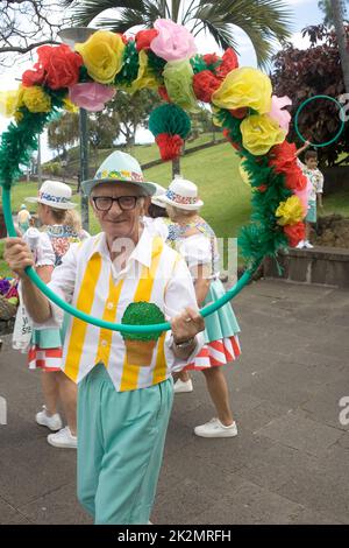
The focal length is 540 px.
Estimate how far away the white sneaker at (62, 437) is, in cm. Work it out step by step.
Opposite edges: (47, 437), (77, 437)
Real size across the view ≈ 20.3 cm
Size in pixels = 77 - 47 = 30 px
Depth = focal length × real size / size in pixels = 540 × 20.3 / 30 = 365.4 cm
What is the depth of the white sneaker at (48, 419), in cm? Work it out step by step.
Opposite edges: (36, 412), (62, 427)
Real size across the view ≈ 21.1 cm
Size in pixels = √((62 - 36)² + (427 - 412)²) = 30 px
Depth = focal length × real size / size in pixels = 540 × 21.1 / 30 = 379.8 cm
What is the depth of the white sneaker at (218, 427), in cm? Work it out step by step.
Opposite edges: (193, 429), (237, 429)
Real size across the view ≈ 30.6 cm
Size in pixels = 237 - 193 = 44 px
Depth = focal length × real size / size in pixels = 540 × 30.6 / 44 = 375.5 cm
